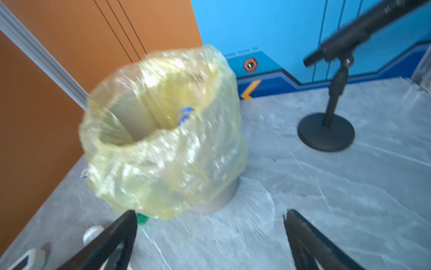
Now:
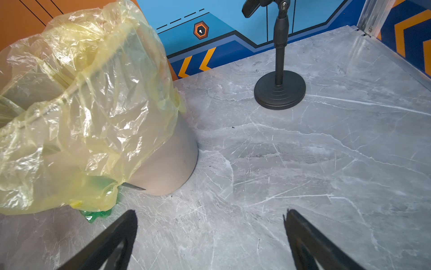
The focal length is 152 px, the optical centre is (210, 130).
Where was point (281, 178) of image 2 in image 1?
[327, 224]
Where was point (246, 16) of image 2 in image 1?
[306, 65]
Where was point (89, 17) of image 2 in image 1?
[177, 55]
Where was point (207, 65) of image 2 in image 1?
[249, 95]
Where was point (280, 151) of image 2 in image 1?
[325, 195]
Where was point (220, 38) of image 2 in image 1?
[267, 73]
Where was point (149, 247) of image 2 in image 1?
[185, 262]
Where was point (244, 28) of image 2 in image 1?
[292, 68]
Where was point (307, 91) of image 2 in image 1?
[356, 138]
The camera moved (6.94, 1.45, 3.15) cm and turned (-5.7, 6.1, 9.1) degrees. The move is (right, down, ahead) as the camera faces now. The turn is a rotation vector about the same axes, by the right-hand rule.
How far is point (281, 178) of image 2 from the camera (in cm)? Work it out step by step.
Match in image 1: (327, 224)
Lens distortion: small, but non-square pixels can throw off triangulation
Depth by eye ≈ 26.9 cm
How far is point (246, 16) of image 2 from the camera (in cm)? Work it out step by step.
Match in image 1: (306, 65)
Lens distortion: small, but non-square pixels can throw off triangulation
Depth by eye ≈ 26.2 cm
